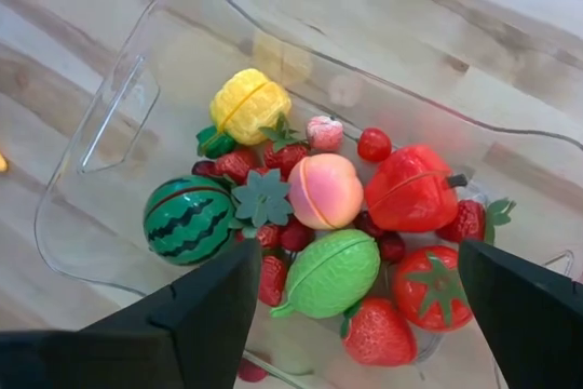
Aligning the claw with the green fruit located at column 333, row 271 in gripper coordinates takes 1 cm left and 7 cm down.
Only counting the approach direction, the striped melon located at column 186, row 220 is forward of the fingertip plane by 11 cm.
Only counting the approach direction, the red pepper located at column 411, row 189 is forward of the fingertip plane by 11 cm.
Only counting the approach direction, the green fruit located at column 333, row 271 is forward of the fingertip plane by 10 cm.
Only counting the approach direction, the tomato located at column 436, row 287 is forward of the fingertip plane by 8 cm.
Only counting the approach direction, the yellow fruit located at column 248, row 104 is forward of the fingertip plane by 16 cm.
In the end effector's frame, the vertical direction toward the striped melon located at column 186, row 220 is down.
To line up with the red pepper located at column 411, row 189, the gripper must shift right.
